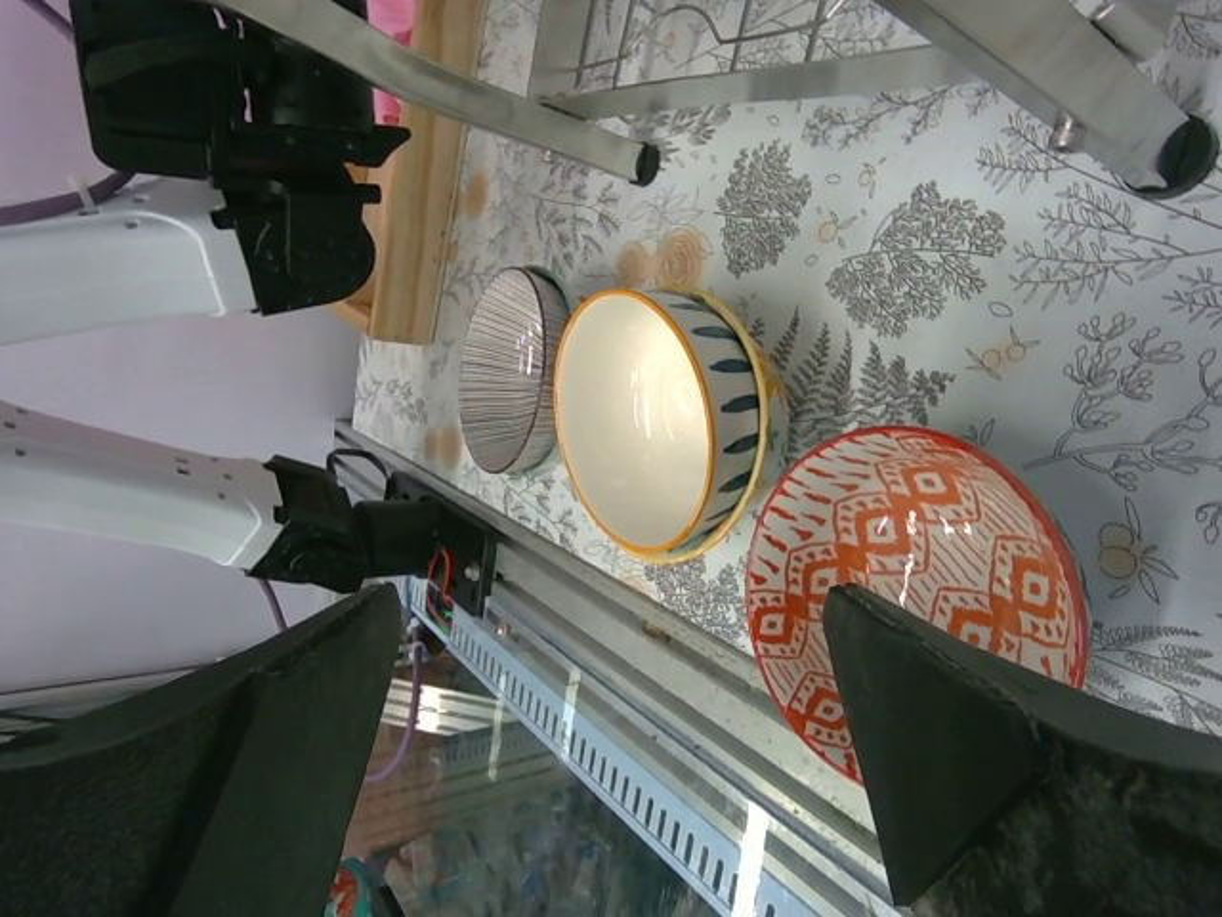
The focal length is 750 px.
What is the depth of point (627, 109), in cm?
36.6
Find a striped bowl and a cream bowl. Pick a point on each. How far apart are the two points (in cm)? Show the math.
Striped bowl: pixel (520, 316), depth: about 44.6 cm
Cream bowl: pixel (655, 377), depth: about 34.1 cm
Difference across the image: about 9.0 cm
Depth difference = 44.6 - 34.1 = 10.5 cm
Distance = sqrt(difference across the image^2 + depth difference^2) = sqrt(9.0^2 + 10.5^2) = 13.8 cm
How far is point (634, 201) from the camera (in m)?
0.433
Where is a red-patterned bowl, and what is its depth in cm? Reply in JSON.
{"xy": [902, 511], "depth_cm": 27.6}
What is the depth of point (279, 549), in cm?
51.5
